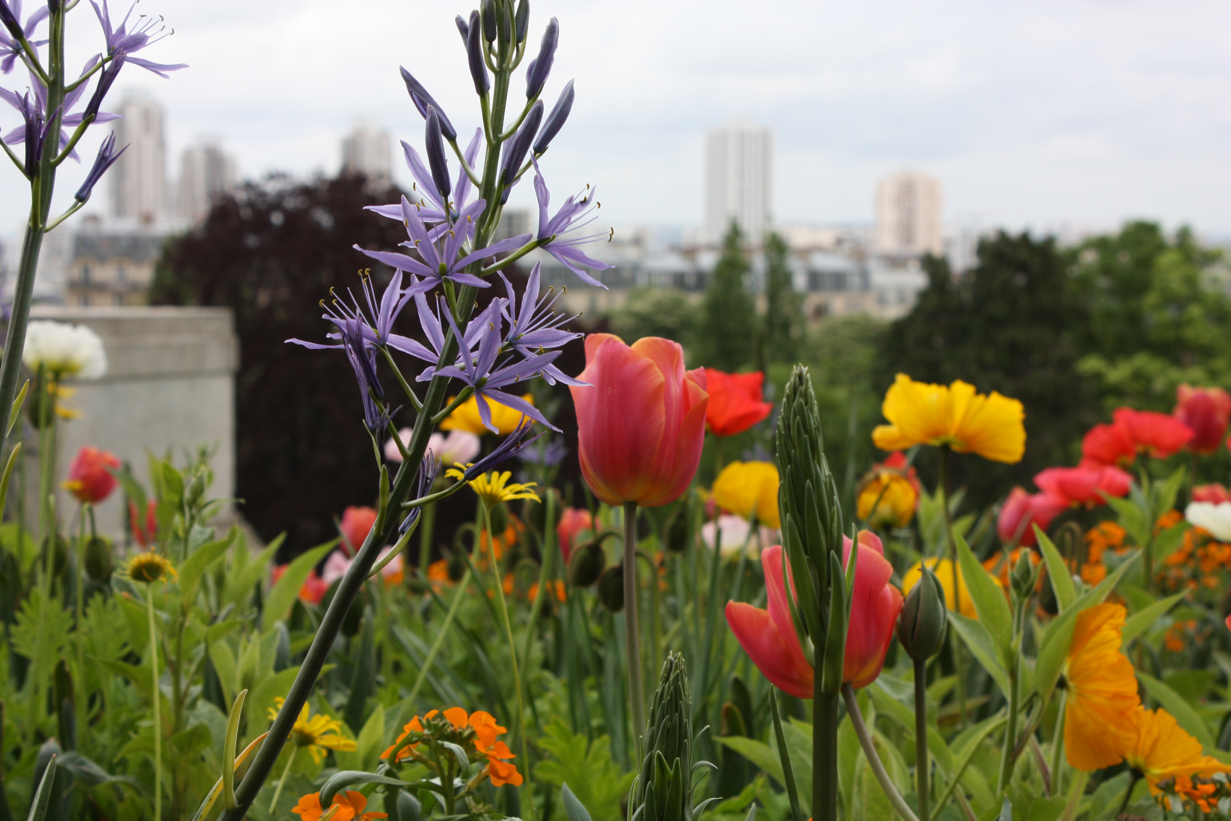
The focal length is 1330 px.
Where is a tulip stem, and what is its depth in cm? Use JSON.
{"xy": [632, 625], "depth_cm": 60.0}
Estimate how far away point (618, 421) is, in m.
0.602
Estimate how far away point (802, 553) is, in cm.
54.8
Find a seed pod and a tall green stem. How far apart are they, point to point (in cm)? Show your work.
Seed pod: at (923, 618), depth ≈ 58.2 cm
Tall green stem: at (955, 586), depth ≈ 69.7 cm
Difference across the image ≈ 4.4 cm
Depth difference = 69.7 − 58.2 = 11.5 cm
Straight-line distance = √(difference across the image² + depth difference²) = √(4.4² + 11.5²) = 12.3 cm
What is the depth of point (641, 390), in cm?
60.0
